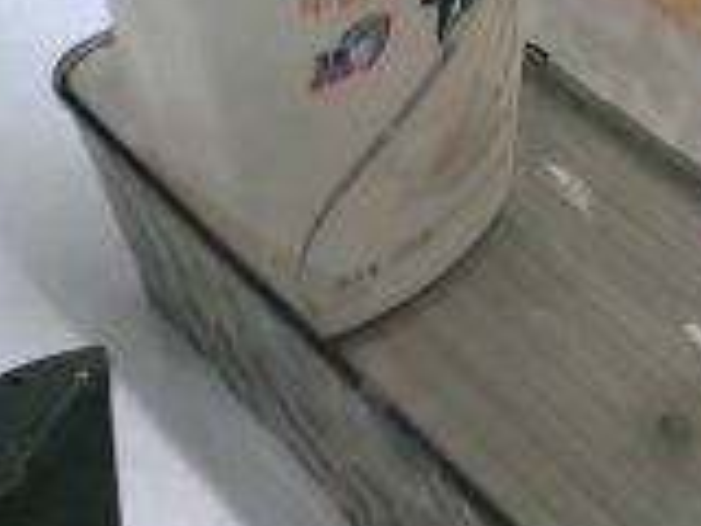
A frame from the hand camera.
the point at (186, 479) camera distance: 23.0 cm
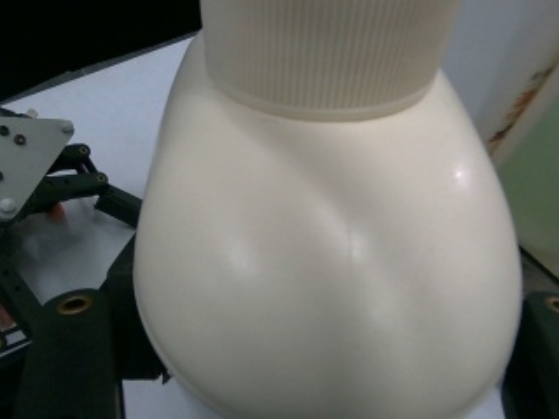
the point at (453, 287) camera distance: 6.2 cm
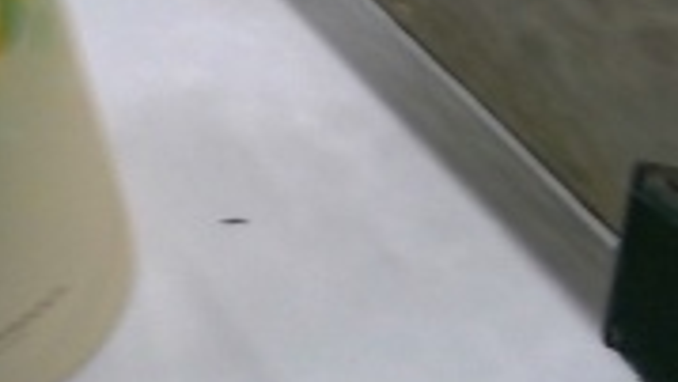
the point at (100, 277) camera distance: 17.9 cm
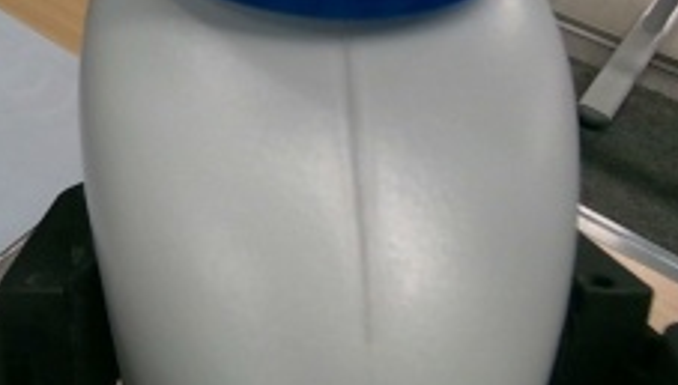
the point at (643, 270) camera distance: 36.9 cm
